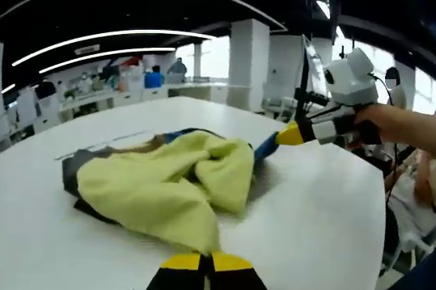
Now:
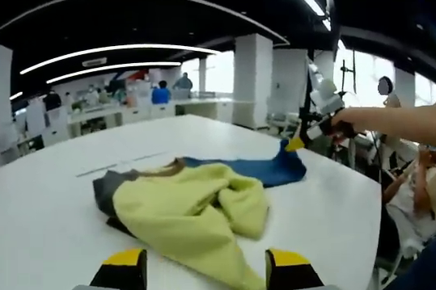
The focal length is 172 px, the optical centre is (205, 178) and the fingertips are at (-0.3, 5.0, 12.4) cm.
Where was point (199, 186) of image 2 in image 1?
[175, 159]
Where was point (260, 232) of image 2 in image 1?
[242, 208]
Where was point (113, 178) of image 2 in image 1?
[82, 156]
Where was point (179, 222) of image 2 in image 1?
[148, 198]
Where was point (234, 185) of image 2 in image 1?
[214, 155]
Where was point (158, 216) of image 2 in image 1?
[125, 193]
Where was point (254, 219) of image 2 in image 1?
[234, 190]
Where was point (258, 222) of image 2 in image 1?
[239, 195]
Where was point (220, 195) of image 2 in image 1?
[197, 166]
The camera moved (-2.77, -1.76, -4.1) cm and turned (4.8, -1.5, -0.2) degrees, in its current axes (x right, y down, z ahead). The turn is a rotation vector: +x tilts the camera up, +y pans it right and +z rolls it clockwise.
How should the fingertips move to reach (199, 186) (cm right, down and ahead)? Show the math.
Same point in image 1: (175, 159)
Lens distortion: small
Without the rotation = (175, 159) rotated by (-4.8, 1.5, 0.2) degrees = (180, 173)
Disparity in x = 180 − 199 = -19 px
Pixels from centre = 180 − 205 = -25 px
Depth = (focal length × move right − pixels from centre × move ahead) / disparity = (172 × (-2.77) − (-25) × (-4.1)) / (-19) = (-476.44 − 102.5) / (-19) = -578.94 / (-19) = 30.5 cm
Right of the camera = (x − centre x) × depth / focal length = (199 − 205) × 30.5 / 172 = -1.1 cm
Down from the camera = (y − centre y) × depth / focal length = (186 − 178) × 30.5 / 172 = 1.4 cm
From the fingertips = (right, down, depth) − fingertips = (-1.1, 1.4, 30.5) − (-0.3, 5.0, 12.4) = (-0.8, -3.6, 18.1) cm
Would closing now pinch that exact spot? no
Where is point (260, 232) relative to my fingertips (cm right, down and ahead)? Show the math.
Same point in image 1: (242, 208)
Lens distortion: too large to triangulate
Depth by eye ≈ 22.4 cm
Right of the camera ≈ 7.6 cm
Down from the camera ≈ 7.5 cm
From the fingertips = (right, down, depth) − fingertips = (7.6, 7.5, 22.4) − (-0.3, 5.0, 12.4) = (7.9, 2.5, 10.0) cm
Would closing now pinch that exact spot? no
